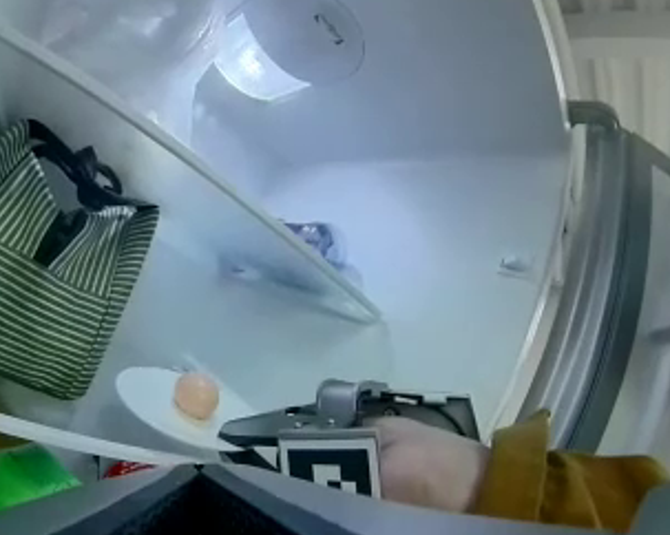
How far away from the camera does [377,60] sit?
13.12 inches

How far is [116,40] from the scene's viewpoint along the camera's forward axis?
22.6cm

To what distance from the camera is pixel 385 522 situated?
0.069 m

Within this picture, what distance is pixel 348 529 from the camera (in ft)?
0.213

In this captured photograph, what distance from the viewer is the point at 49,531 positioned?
40mm

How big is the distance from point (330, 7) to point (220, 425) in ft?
1.284

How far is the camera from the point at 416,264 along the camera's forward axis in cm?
39.3

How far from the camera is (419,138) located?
42.0 centimetres

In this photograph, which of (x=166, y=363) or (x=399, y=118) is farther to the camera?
(x=166, y=363)

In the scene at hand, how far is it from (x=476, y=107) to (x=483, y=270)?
162 mm

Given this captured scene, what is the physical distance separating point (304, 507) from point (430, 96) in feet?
1.262

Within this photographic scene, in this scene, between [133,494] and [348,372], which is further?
[348,372]

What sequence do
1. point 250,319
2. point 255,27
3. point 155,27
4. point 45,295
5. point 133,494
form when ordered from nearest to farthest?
point 133,494 < point 45,295 < point 155,27 < point 255,27 < point 250,319

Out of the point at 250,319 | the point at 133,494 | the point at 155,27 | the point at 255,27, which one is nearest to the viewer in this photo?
the point at 133,494

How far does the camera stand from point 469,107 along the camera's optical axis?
0.348 meters

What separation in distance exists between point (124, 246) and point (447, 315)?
310mm

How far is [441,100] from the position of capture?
35.5 centimetres

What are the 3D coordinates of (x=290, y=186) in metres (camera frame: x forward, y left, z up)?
(0.574, 0.071, 0.139)

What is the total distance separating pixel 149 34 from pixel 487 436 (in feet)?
1.492

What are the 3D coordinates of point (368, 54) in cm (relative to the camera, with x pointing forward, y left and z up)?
(32.9, -4.5, 21.4)

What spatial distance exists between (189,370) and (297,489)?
1.613ft

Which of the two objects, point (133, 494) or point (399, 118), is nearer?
point (133, 494)

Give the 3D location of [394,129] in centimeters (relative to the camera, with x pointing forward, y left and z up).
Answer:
(42.2, -7.9, 16.8)
